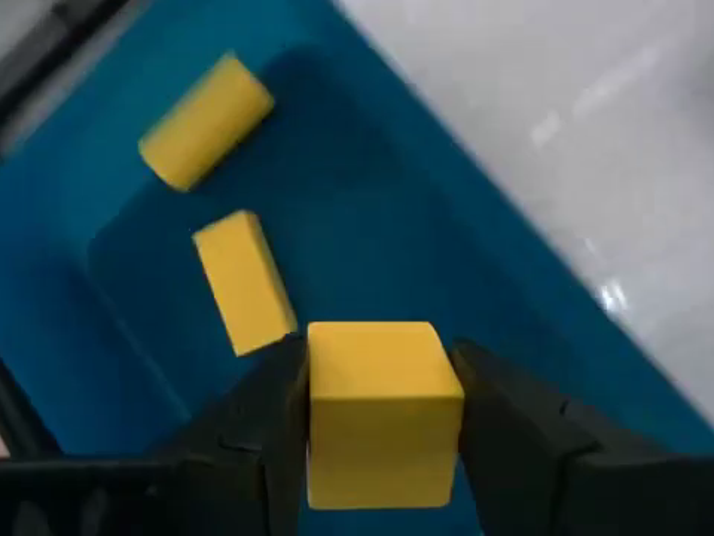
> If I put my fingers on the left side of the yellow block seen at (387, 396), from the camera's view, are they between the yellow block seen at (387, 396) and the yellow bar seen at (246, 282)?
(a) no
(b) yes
(b)
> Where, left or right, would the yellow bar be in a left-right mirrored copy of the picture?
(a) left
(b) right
(b)
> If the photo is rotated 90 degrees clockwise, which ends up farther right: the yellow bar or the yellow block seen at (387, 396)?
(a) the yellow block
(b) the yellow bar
(b)
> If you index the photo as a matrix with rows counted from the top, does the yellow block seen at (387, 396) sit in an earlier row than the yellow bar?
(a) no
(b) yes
(a)
